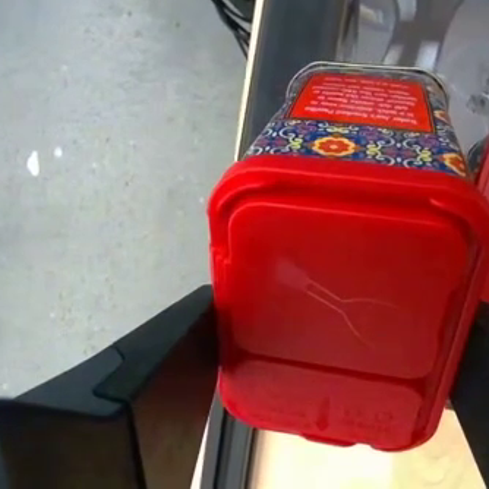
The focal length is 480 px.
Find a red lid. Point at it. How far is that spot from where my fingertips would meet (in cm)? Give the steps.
Where the fingertips would meet: at (328, 313), depth ≈ 11.0 cm
Red lid: at (350, 248), depth ≈ 7.6 cm
Ahead = object depth - fingertip depth = 7.6 - 11.0 = -3.4 cm
Right of the fingertips ≈ 0.0 cm
Down from the fingertips ≈ -1.6 cm
Total distance = sqrt(ahead^2 + right^2 + down^2) = sqrt((-3.4)^2 + 0.0^2 + (-1.6)^2) = 3.8 cm
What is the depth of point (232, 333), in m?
0.091
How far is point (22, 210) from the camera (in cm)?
127.3
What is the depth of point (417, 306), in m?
0.079
